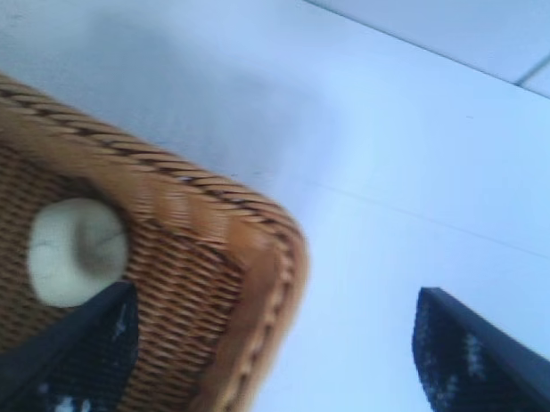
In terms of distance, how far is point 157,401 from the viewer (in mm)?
276

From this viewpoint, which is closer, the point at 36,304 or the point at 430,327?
the point at 430,327

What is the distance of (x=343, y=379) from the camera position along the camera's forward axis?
0.929 ft

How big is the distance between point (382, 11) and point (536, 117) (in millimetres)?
127

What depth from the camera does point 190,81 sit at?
313 mm

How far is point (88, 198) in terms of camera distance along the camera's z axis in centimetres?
28.2

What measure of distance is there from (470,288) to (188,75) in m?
0.233

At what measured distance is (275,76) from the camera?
0.315m

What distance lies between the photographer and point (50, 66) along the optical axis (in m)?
0.313

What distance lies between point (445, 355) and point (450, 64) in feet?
0.876

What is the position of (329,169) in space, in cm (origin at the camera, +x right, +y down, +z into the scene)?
(3.6, -2.5, 30.6)

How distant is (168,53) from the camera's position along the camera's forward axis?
316mm

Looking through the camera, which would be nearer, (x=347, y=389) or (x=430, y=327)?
(x=430, y=327)

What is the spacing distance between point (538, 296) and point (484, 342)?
0.783ft

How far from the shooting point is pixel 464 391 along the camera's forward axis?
0.096 metres

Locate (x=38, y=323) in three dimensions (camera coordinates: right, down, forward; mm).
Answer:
(-141, 70, 277)

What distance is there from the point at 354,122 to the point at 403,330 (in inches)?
5.50

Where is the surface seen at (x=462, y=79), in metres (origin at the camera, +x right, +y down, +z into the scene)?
(0.130, -0.088, 0.318)

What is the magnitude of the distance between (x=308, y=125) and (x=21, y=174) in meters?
0.187

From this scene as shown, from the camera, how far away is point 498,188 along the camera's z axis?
304 millimetres

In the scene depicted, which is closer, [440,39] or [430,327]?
[430,327]
